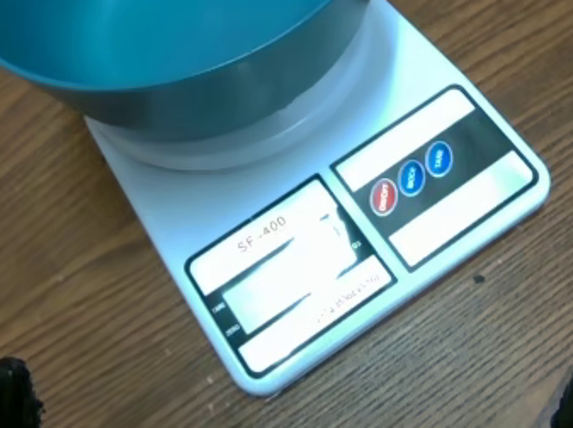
Counting only the direction the gripper points, the white scale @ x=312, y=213 is ahead of the jaw tips by thirteen centimetres.
